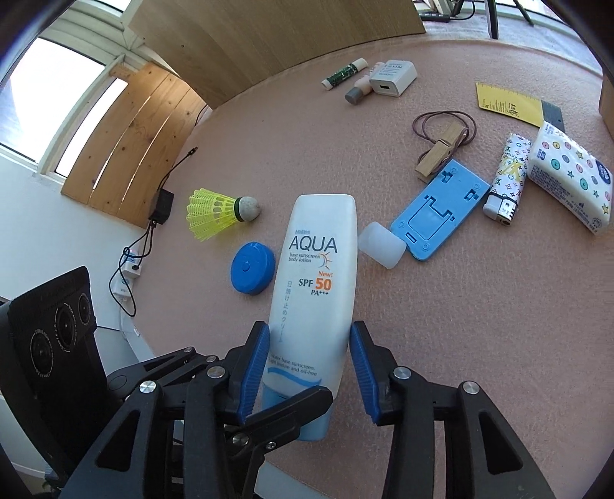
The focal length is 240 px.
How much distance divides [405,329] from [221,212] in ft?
0.690

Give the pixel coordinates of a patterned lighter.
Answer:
(507, 180)

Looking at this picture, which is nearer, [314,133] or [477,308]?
[477,308]

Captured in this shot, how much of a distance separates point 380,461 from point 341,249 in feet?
0.484

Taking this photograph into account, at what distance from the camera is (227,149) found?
1.160 feet

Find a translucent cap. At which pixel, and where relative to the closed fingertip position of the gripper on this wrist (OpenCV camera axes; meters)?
[382, 246], offset (0.046, -0.049, 0.017)

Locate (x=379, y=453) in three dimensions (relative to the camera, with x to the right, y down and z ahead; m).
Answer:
(0.049, 0.128, 0.120)

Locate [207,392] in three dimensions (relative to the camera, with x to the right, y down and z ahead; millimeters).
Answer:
(-33, 41, 65)

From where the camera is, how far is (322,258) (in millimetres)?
118

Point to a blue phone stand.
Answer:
(438, 215)

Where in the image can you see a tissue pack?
[572, 177]

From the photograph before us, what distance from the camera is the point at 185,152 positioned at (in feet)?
1.635

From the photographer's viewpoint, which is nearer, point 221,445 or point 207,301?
point 221,445

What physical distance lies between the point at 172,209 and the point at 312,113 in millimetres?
340

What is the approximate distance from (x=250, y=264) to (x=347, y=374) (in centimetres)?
12.9

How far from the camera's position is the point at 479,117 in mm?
136

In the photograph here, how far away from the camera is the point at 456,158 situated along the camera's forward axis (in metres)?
0.145

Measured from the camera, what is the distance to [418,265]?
0.146 metres

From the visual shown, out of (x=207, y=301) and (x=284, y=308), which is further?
(x=207, y=301)

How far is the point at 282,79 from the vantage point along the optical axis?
1.130 feet

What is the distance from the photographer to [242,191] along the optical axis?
0.283 meters
